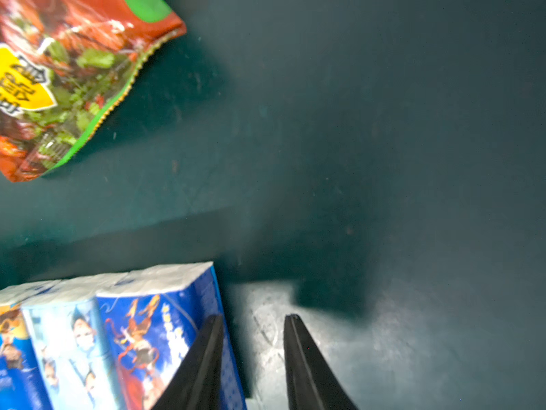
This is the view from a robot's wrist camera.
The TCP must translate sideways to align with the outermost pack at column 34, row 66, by 8.0 centimetres left.
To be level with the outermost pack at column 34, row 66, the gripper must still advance 3.6 centimetres.
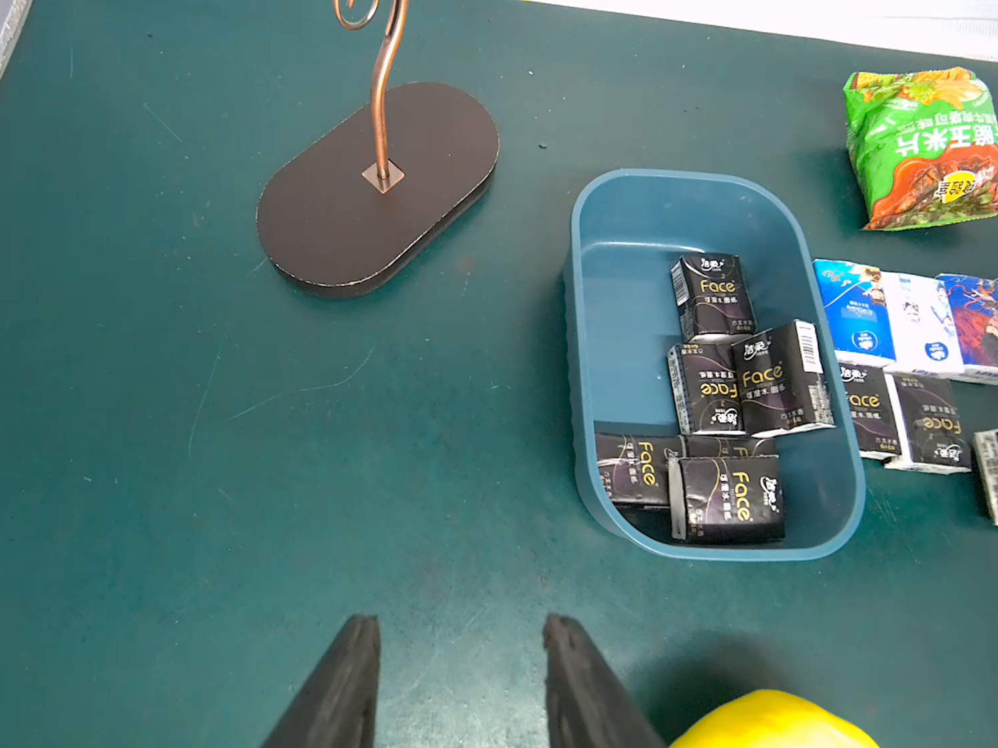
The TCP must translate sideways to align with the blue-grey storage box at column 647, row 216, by 14.0 centimetres right.
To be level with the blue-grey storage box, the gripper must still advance 30.2 centimetres.
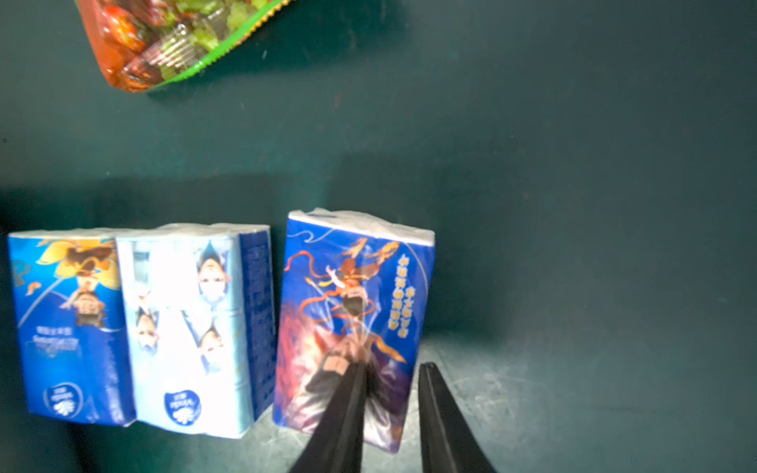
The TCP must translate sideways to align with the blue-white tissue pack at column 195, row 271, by 6.9 centimetres left.
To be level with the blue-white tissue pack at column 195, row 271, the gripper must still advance 1.8 centimetres.
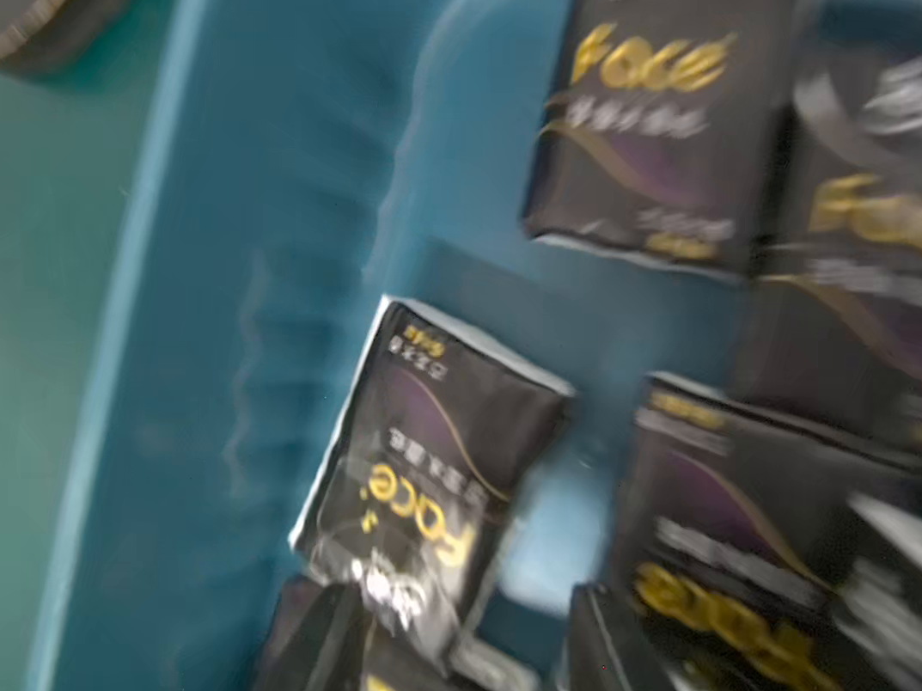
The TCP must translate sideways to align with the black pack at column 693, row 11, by 4.7 centimetres right.
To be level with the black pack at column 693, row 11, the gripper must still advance 5.8 centimetres.
